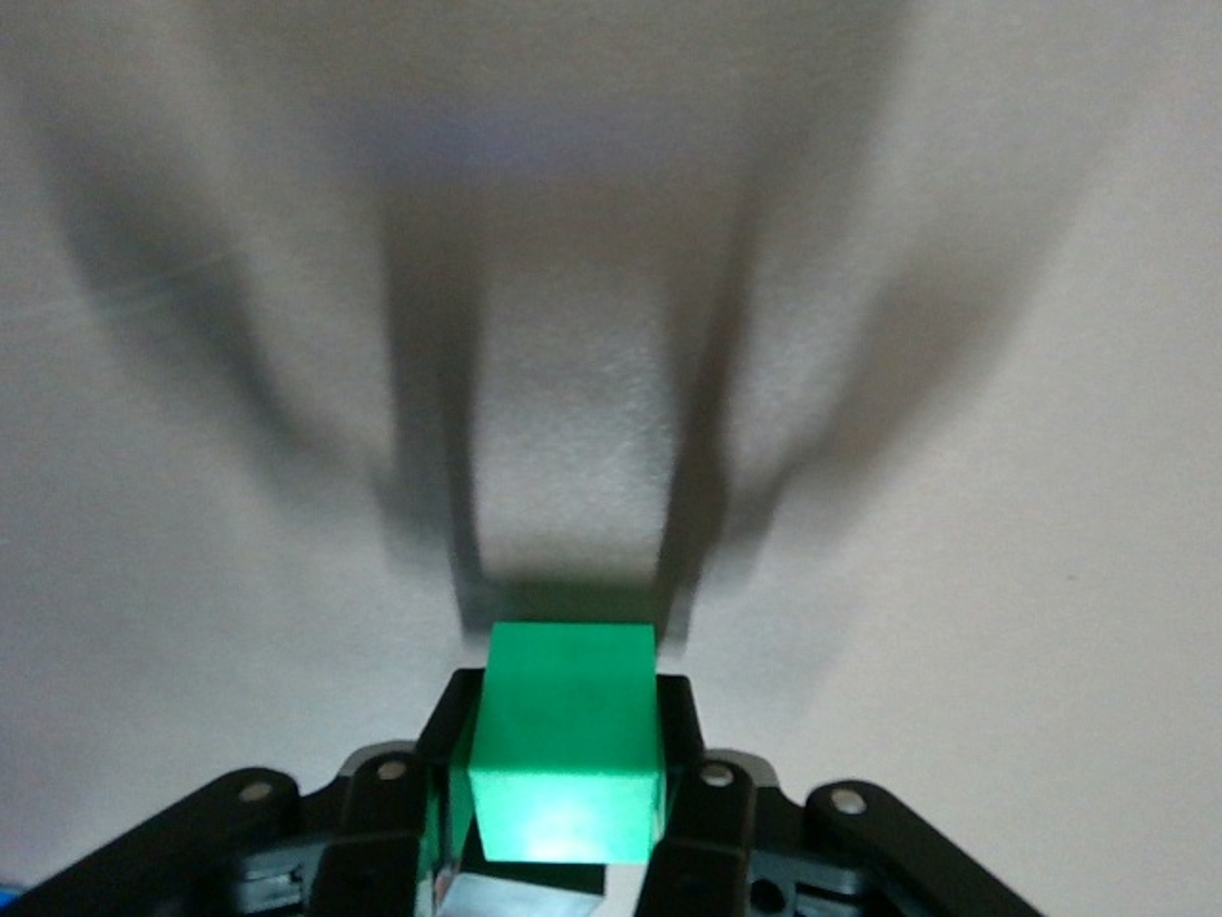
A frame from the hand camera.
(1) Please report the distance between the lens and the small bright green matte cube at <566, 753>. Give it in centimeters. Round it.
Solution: 12cm
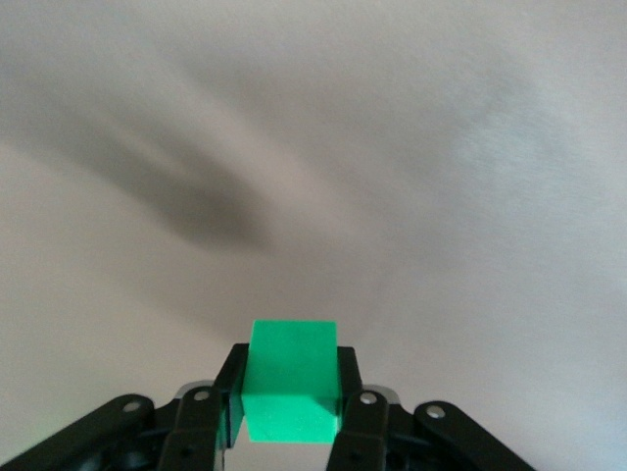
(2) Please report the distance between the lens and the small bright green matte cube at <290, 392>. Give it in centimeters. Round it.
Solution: 12cm
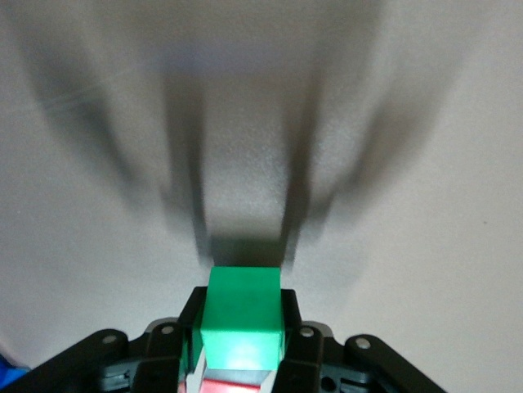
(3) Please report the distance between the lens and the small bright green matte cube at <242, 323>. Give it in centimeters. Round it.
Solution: 12cm
